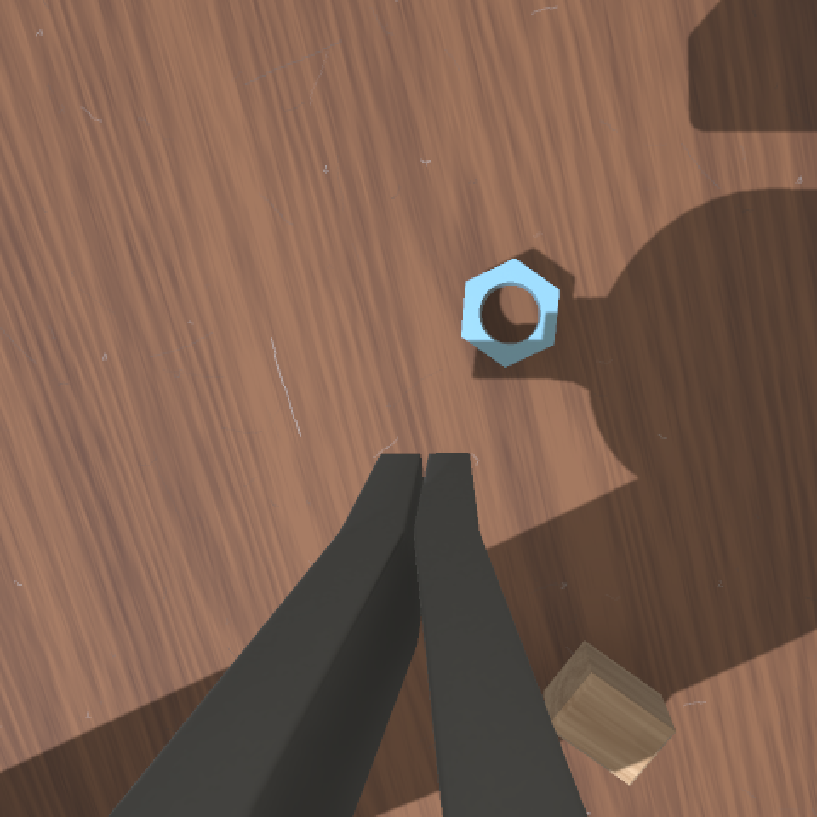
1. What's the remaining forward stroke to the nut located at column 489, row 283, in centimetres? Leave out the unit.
7.9
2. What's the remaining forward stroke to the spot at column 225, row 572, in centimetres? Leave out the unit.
6.4
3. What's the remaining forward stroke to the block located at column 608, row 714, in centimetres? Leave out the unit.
3.1
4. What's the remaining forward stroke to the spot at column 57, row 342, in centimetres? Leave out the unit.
9.0
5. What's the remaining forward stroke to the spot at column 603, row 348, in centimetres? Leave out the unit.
8.5
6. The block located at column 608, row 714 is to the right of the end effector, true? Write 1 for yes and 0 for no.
1
